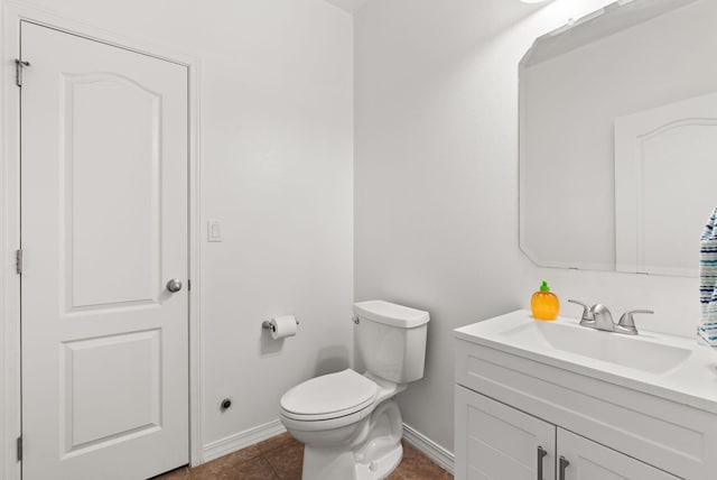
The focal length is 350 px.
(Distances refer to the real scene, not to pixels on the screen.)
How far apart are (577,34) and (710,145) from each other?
22.8 inches

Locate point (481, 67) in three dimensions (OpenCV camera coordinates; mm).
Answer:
(553, -776, 1584)

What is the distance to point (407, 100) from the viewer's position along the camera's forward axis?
6.43 feet

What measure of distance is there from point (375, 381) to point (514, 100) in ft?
4.80

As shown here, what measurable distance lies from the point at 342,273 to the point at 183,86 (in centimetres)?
136

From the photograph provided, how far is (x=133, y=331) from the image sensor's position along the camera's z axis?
63.7 inches

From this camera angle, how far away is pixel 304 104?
2133 millimetres

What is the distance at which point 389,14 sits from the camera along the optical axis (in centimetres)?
205

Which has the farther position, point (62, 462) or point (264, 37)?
point (264, 37)

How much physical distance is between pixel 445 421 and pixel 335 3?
251cm

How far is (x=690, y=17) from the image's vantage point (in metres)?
1.04

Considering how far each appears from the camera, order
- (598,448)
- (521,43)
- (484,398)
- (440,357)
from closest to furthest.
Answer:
(598,448) → (484,398) → (521,43) → (440,357)

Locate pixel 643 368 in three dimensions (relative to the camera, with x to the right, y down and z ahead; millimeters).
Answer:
(841, 378, 1036)

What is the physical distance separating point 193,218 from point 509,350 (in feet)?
4.97

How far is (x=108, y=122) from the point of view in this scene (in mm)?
1549

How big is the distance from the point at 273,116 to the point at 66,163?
1.00 metres

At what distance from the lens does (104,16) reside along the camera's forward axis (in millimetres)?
1535

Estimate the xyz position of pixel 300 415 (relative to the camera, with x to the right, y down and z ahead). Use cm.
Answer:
(-23, 70, 141)

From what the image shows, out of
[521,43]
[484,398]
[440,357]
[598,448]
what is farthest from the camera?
[440,357]

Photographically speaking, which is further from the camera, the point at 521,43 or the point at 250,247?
the point at 250,247

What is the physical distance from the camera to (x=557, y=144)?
4.42ft

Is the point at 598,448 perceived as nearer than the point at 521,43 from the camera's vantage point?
Yes

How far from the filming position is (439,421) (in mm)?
1770
